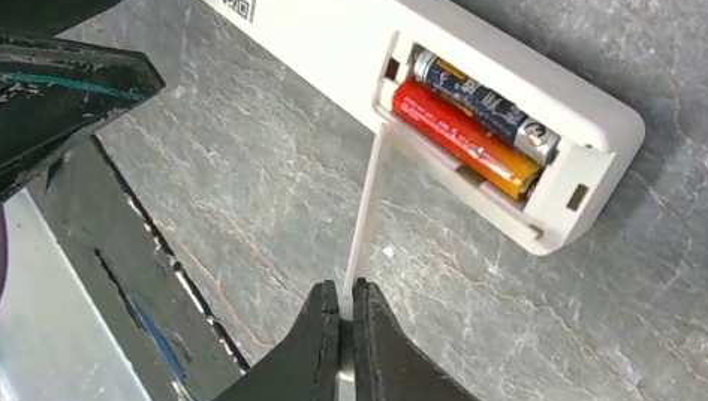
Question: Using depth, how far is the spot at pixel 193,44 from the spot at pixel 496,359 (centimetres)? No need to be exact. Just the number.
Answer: 17

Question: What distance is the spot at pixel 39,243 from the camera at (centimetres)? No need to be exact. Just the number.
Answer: 47

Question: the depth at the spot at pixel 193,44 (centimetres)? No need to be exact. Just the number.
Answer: 27

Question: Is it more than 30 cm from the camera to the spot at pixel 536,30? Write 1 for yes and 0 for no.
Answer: 0

